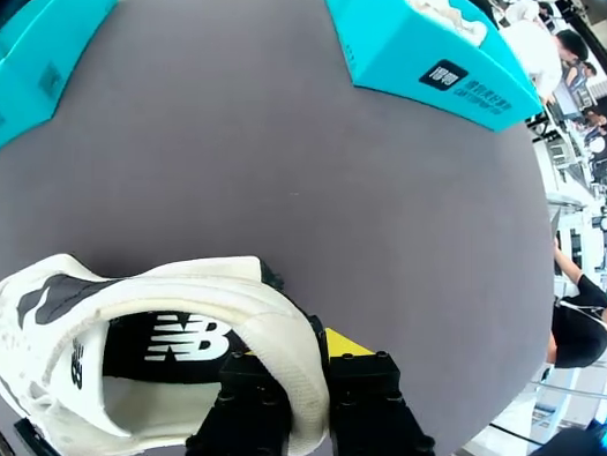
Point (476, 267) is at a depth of 29.0 cm.
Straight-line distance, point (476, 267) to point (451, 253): 6.4 cm.
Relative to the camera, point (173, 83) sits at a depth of 21.1 cm.
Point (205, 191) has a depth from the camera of 20.9 cm.
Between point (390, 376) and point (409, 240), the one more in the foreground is point (390, 376).
